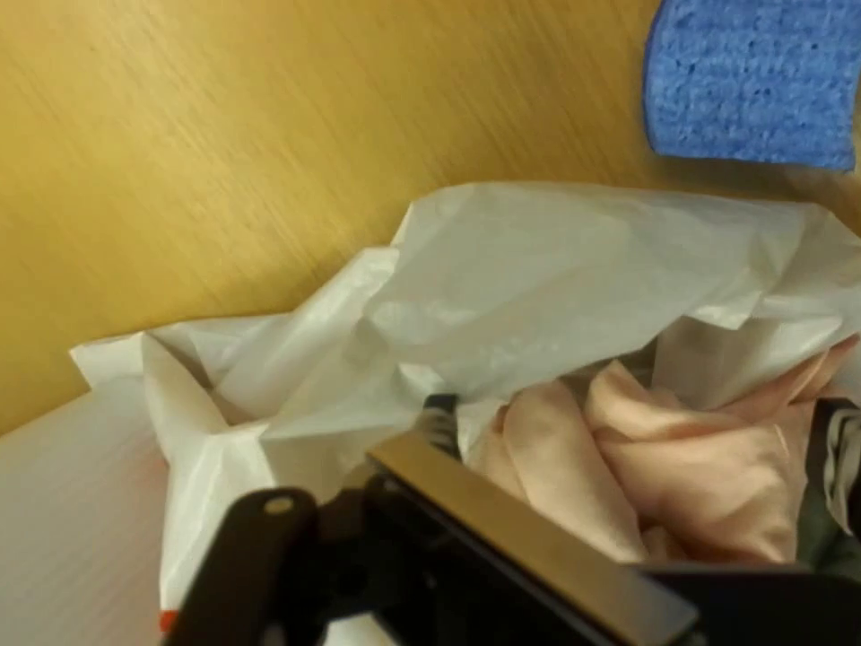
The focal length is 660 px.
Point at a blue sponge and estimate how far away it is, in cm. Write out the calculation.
Position in the image: (753, 61)
Endpoints: (645, 66), (856, 84)
Apparent size = √((856 − 645)² + (84 − 66)²) = 212 px
True size ≈ 6.2 cm
Distance from the camera = focal length × true size ÷ apparent size = 660 × 6.2 ÷ 212 = 19.3 cm
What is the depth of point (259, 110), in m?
0.261
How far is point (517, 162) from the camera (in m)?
0.246
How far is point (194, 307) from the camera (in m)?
0.311
